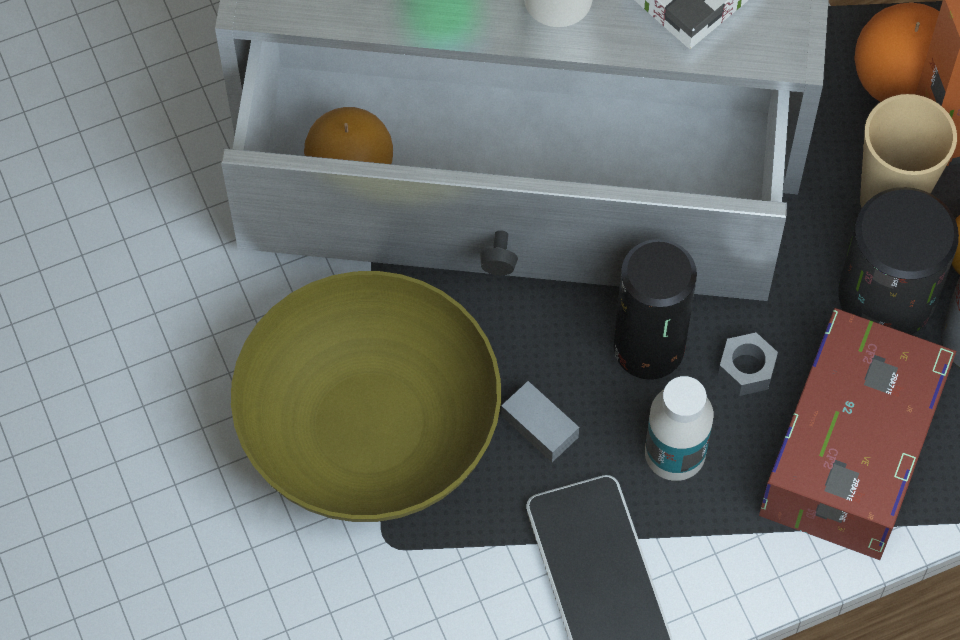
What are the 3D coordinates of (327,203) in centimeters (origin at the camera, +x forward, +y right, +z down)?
(188.6, -11.0, -8.4)

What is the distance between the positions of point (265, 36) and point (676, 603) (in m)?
0.50

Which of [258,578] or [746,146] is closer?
[258,578]

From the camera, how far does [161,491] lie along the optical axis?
1904 mm

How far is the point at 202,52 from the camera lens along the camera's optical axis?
2.06 meters

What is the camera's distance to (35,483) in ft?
6.26

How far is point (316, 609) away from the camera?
73.46 inches

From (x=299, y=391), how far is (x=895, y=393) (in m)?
0.43

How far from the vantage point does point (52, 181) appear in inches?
79.26

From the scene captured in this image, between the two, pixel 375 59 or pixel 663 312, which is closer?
pixel 663 312

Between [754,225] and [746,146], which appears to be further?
[746,146]

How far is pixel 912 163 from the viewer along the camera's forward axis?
198.5 centimetres

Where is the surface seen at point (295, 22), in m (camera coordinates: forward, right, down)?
(1.879, -0.133, -0.214)

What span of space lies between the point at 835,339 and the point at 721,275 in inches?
3.94

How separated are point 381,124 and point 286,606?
37.0 cm

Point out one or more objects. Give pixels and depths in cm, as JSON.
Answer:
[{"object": "box", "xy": [857, 433], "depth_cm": 184.9}, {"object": "cup", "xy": [906, 145], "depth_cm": 197.1}]

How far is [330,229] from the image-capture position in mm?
1924

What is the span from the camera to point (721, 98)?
6.580 ft
